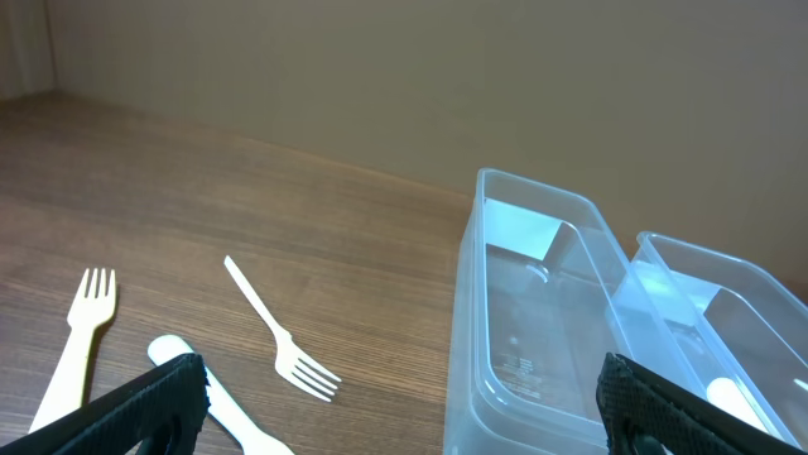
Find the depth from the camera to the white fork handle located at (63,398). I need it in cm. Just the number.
23
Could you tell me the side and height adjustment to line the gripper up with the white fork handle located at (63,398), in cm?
left: 19, down: 12
